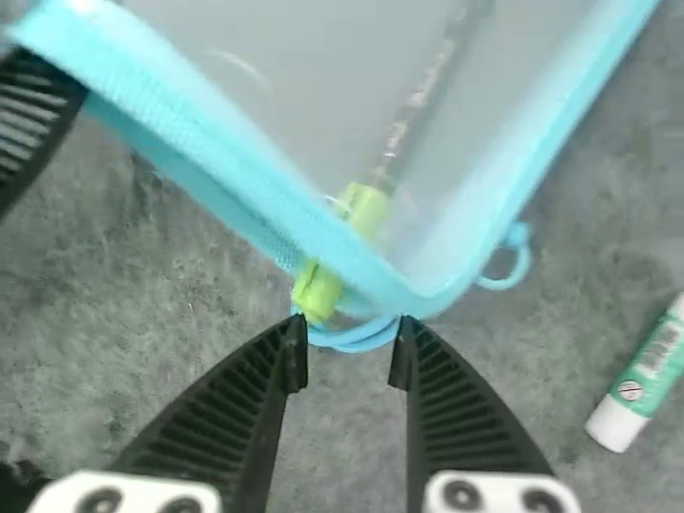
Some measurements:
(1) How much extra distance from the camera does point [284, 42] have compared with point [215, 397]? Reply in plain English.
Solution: I'd say 3.8 inches.
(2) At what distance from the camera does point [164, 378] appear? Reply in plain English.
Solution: Somewhere near 9.1 inches.
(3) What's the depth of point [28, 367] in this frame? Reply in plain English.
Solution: Roughly 9.0 inches from the viewpoint.
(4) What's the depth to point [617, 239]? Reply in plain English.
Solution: 8.7 inches or so.
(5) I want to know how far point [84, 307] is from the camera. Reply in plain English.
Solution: 8.7 inches from the camera.
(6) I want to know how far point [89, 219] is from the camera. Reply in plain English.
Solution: It's about 8.2 inches away.
